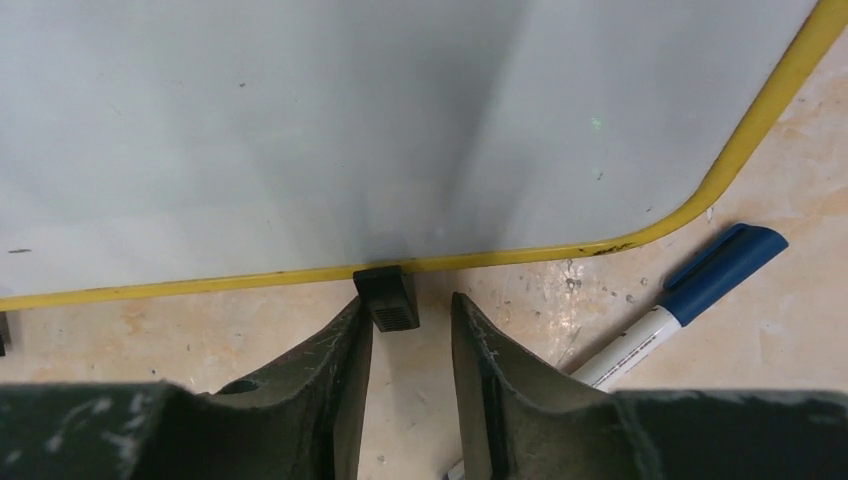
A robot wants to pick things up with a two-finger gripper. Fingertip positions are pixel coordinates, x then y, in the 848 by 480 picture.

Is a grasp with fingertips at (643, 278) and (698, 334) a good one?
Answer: Yes

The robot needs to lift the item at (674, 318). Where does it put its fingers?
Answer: [[618, 279], [735, 327]]

